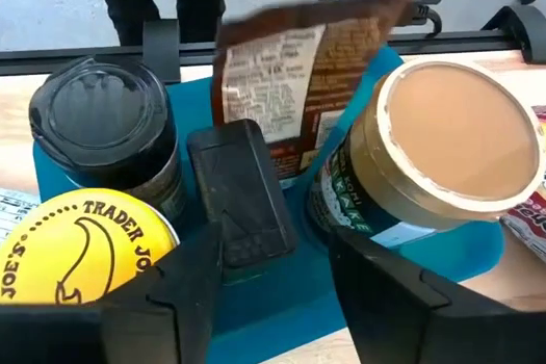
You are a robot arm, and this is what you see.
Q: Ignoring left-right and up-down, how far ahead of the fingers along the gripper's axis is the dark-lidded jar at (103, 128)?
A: About 7 millimetres, forward only.
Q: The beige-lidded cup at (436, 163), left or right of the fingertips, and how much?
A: 48 millimetres to the right, roughly.
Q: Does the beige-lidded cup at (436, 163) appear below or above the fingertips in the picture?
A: In the picture, the beige-lidded cup at (436, 163) is above the fingertips.
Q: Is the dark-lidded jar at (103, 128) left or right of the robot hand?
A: Easy: left.
